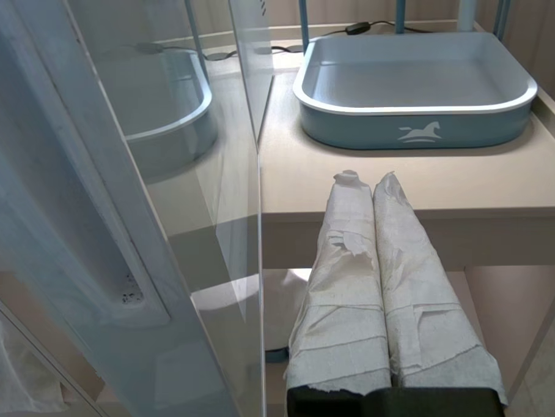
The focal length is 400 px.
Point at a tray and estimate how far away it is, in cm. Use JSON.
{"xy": [412, 90], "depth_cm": 70.1}
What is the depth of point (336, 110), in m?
0.522
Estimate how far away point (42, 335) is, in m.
0.681
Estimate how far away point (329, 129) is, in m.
0.545
